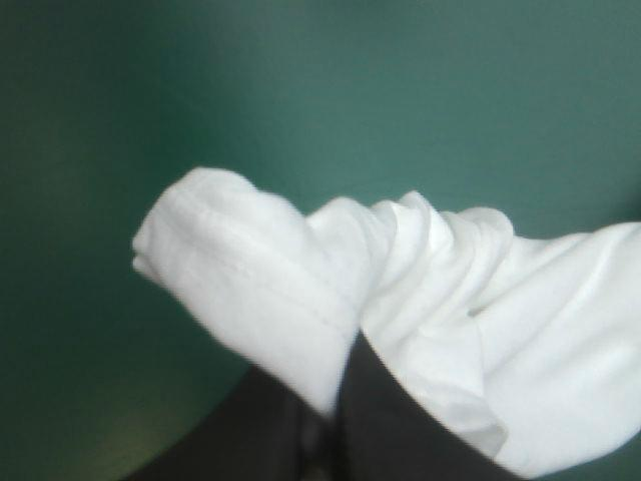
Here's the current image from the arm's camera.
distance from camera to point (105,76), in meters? 0.342
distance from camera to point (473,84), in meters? 0.327
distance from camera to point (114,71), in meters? 0.342
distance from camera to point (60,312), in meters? 0.316
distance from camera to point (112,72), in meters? 0.342
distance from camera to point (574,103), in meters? 0.321
